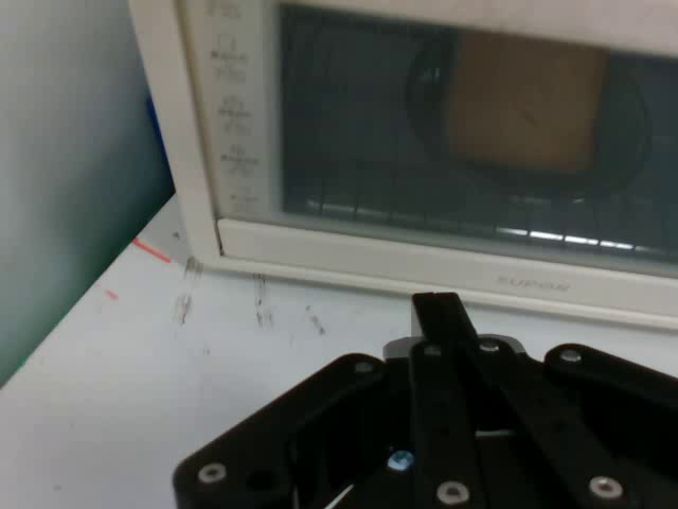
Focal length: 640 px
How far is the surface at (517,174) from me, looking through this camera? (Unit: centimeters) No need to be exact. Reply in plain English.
The surface at (517,174) is at a depth of 34 cm.
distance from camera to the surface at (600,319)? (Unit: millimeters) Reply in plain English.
The depth of the surface at (600,319) is 423 mm.
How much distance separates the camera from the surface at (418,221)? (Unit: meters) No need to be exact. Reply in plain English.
The estimated depth of the surface at (418,221) from the camera is 0.38 m.
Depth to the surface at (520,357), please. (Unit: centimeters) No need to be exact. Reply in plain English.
In this image, the depth of the surface at (520,357) is roughly 14 cm.
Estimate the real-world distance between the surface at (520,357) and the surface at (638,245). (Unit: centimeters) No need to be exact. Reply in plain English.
The distance from the surface at (520,357) to the surface at (638,245) is 27 cm.
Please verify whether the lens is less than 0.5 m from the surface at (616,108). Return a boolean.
true
